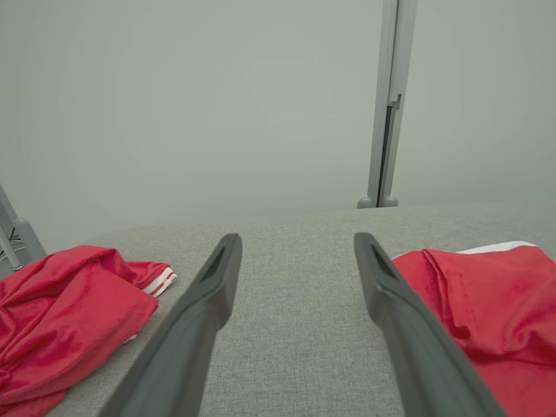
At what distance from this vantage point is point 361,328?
0.227m

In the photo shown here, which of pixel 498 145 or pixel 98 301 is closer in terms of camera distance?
pixel 98 301

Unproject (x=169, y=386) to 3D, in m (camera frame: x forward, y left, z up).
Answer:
(0.056, 0.022, -0.036)

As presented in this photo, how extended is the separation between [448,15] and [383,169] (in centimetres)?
35.9

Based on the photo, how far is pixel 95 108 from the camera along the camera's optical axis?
0.687 m

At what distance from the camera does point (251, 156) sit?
0.728 meters

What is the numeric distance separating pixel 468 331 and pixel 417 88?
0.627m

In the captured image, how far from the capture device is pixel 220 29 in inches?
24.03

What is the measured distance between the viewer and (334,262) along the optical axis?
31.1cm

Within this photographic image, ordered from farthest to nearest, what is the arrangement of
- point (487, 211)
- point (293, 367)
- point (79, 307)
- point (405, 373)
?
point (487, 211)
point (79, 307)
point (293, 367)
point (405, 373)

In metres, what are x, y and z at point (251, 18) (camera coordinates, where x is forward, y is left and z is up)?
(0.598, 0.053, 0.389)

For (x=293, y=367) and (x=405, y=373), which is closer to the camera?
(x=405, y=373)

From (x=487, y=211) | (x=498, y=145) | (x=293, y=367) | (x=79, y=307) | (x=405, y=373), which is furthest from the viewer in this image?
(x=498, y=145)

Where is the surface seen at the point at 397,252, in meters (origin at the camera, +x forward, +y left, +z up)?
(0.314, -0.138, -0.051)

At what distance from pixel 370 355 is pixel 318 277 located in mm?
98

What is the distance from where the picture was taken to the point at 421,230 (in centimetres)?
35.7

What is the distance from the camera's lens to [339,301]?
0.257m

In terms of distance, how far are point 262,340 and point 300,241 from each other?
0.154 m

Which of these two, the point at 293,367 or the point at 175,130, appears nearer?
the point at 293,367

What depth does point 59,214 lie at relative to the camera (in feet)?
2.674

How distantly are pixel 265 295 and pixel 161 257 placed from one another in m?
0.160

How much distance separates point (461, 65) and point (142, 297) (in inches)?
29.73

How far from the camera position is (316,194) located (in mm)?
770
